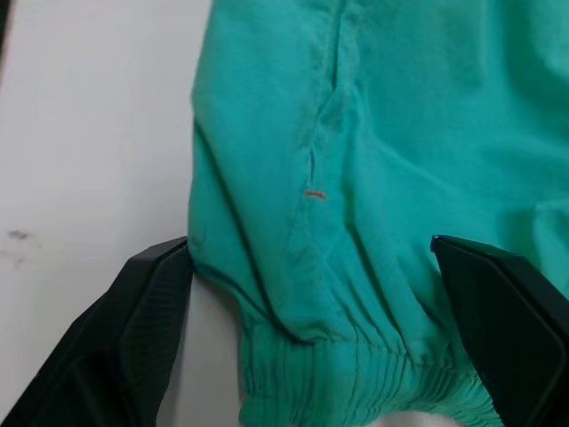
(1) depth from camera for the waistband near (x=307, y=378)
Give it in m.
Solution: 0.083
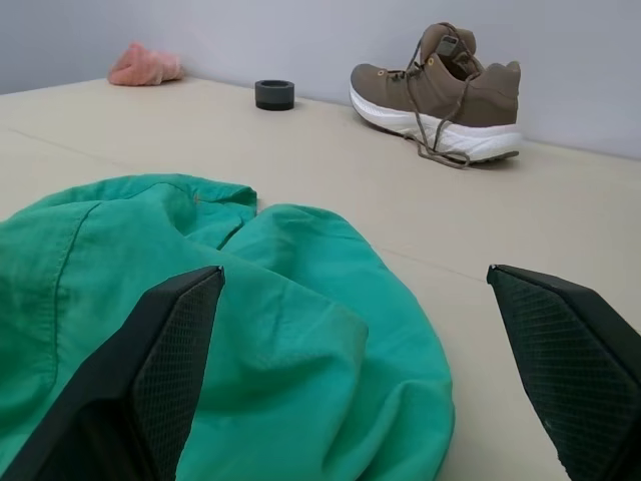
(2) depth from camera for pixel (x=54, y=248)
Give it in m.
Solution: 0.163
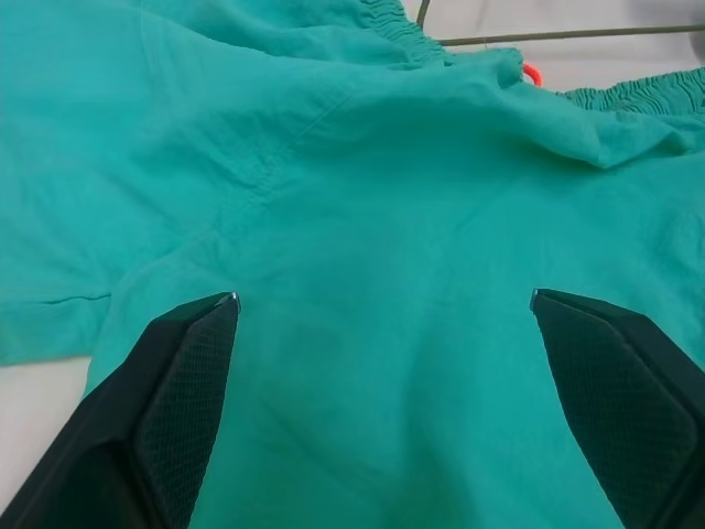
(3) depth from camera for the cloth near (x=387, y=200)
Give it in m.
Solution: 0.188
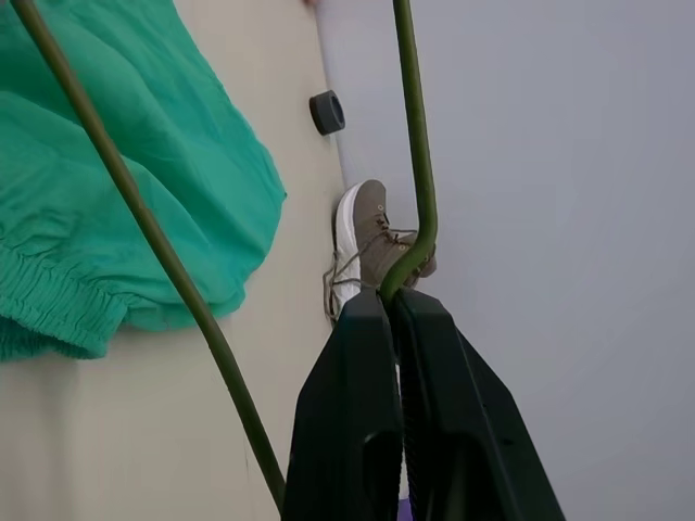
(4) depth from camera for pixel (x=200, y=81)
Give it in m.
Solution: 0.327
